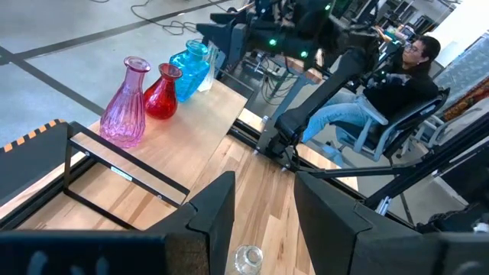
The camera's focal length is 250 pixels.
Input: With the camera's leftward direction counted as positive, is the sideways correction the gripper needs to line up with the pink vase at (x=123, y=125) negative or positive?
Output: Positive
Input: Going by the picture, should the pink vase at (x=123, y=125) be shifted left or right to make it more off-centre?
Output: Left
